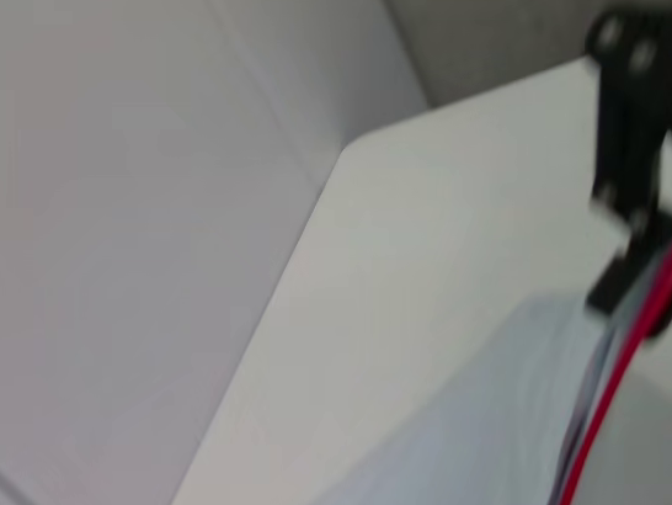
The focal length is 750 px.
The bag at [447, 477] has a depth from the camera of 0.343 meters.
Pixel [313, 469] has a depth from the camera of 0.381 meters.
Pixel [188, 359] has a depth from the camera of 0.440 meters.
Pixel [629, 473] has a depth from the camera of 0.304 meters.
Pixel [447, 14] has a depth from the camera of 0.828 meters.
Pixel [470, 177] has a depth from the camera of 0.536 meters.
